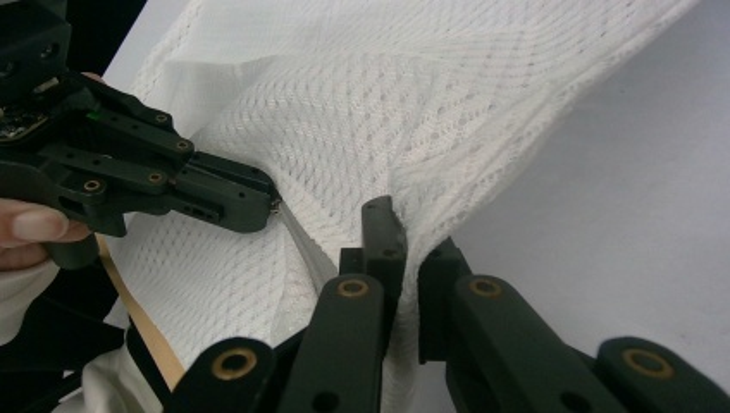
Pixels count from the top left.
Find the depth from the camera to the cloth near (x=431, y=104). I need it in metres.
0.136 metres
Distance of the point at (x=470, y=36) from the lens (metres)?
0.153 metres
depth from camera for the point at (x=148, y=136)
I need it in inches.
6.6 inches
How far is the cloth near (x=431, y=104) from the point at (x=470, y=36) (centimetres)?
4.2 centimetres
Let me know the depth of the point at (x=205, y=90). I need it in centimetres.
27.3 centimetres
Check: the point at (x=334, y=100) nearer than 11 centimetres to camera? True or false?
false
